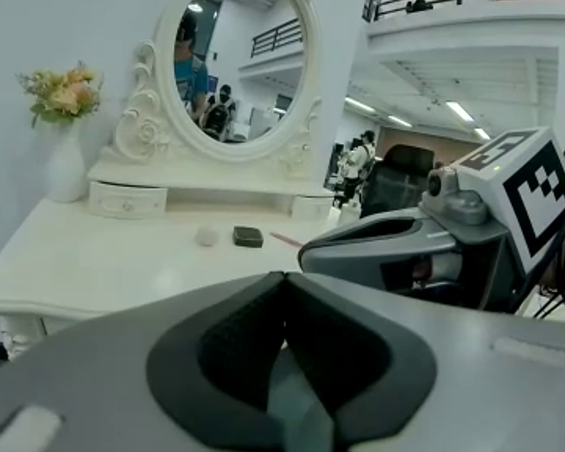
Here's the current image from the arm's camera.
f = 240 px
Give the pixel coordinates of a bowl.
not in the image
farther from camera: pixel <107, 220> or pixel <121, 302>?
pixel <107, 220>
Can the camera see the compact right now?
yes
